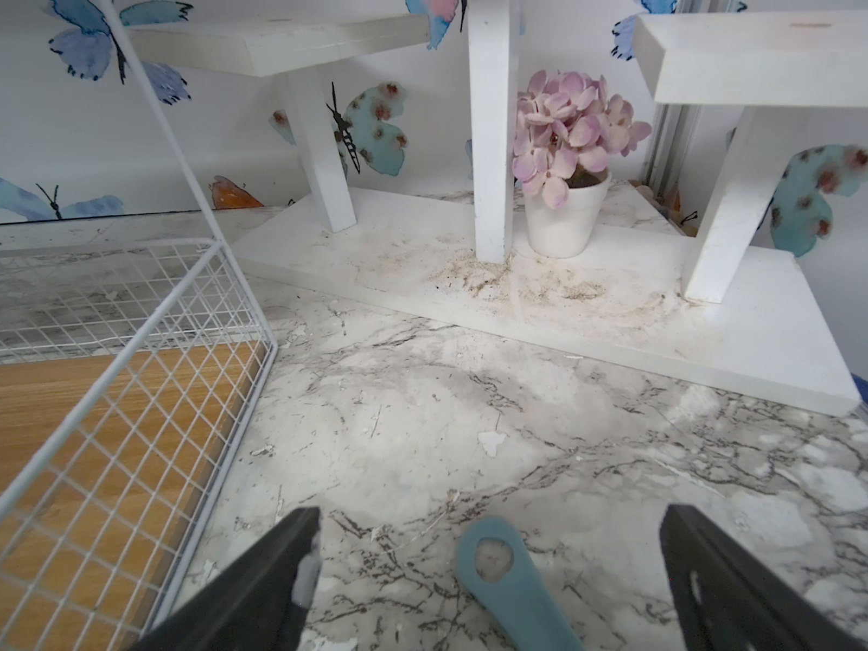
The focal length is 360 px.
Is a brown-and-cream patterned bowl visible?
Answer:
no
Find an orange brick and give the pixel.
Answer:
There isn't an orange brick in this view.
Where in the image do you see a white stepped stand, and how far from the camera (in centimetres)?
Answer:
(608, 316), 25.4 cm
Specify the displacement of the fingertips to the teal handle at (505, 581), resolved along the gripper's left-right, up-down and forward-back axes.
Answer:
right 0.9 cm, down 7.1 cm, forward 2.9 cm
